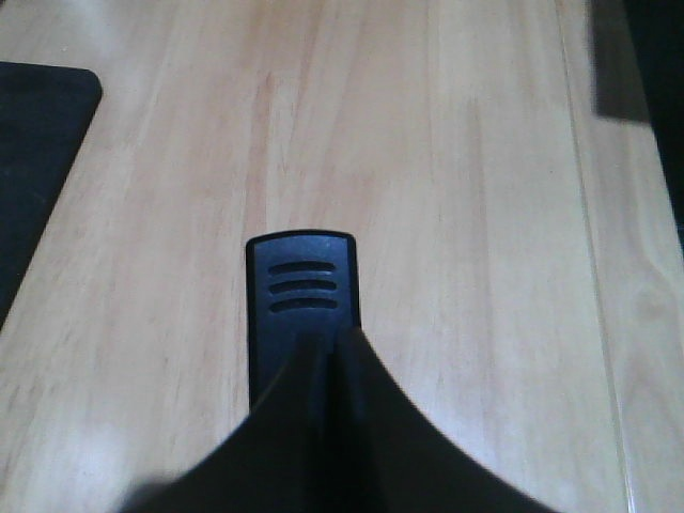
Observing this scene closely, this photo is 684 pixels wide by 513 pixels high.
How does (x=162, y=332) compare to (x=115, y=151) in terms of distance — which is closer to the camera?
(x=162, y=332)

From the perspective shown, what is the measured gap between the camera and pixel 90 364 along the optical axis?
23.1 centimetres

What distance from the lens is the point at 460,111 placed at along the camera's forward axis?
0.926ft

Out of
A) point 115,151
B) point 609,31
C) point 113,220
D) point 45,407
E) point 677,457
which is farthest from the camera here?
point 609,31

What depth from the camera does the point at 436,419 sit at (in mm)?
212

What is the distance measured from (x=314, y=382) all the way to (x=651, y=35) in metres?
0.31

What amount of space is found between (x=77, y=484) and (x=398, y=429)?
0.18 m

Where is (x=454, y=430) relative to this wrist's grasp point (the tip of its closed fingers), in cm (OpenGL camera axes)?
(5.0, -4.8, -8.9)

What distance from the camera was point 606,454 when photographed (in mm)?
203

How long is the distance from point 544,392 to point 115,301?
0.623 feet

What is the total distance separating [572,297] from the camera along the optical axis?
0.761 ft

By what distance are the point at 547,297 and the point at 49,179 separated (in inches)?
9.81

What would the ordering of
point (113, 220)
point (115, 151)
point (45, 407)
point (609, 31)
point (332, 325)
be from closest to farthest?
point (332, 325), point (45, 407), point (113, 220), point (115, 151), point (609, 31)

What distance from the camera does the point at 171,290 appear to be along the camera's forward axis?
0.24 meters

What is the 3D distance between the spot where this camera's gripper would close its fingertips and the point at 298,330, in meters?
0.02

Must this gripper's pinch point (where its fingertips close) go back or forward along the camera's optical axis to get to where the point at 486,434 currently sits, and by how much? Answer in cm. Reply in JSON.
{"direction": "forward", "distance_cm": 8.8}

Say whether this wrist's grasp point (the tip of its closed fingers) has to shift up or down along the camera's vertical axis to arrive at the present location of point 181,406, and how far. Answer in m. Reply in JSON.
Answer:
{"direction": "down", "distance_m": 0.042}

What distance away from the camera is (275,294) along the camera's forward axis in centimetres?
14.1

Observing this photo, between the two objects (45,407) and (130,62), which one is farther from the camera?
(130,62)

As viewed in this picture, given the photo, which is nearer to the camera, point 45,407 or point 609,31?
point 45,407

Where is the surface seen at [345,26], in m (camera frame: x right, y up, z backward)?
(0.011, 0.125, -0.321)

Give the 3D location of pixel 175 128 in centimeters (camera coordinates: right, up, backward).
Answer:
(-8.3, 5.7, -28.9)

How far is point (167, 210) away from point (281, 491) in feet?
0.72

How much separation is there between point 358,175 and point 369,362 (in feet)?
0.58

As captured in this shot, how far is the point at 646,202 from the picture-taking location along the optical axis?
0.829ft

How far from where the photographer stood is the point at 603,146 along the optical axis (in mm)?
268

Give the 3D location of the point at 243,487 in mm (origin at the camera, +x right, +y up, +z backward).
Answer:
(-10, -30, -62)
